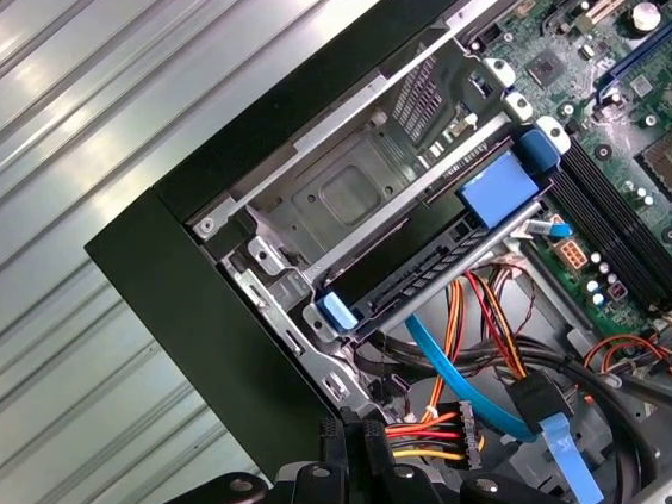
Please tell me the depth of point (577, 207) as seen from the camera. 33.0 cm
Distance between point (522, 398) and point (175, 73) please 33.2 cm
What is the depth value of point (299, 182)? 35.0 cm
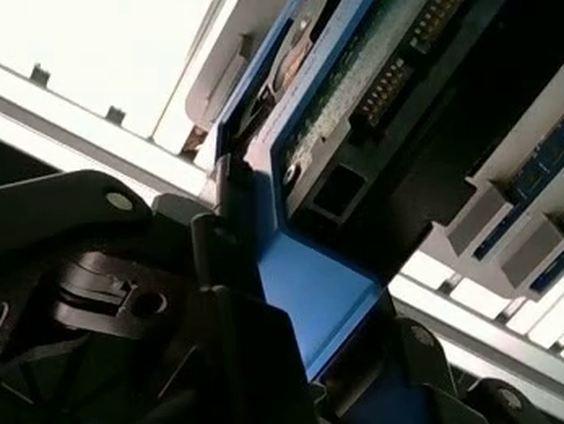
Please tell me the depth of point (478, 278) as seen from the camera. 35.2 cm
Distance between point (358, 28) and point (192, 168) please 19.1 cm
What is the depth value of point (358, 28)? 15.0 cm
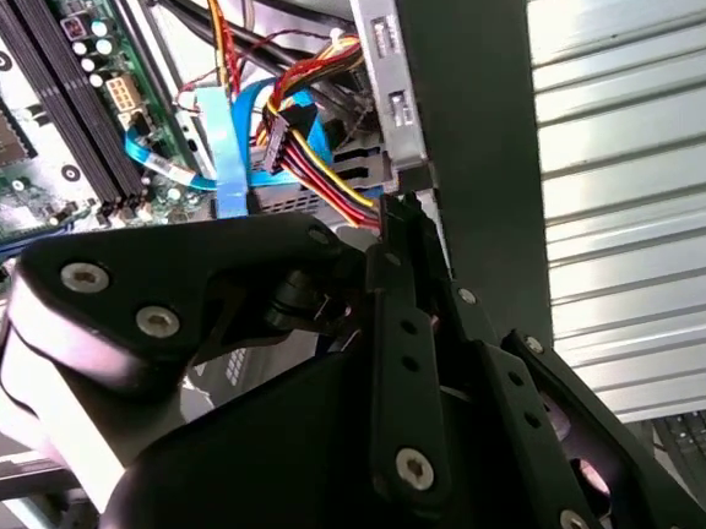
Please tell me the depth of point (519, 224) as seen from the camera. 17.5 cm
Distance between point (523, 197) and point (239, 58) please 16.2 cm
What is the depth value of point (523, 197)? 16.9 cm
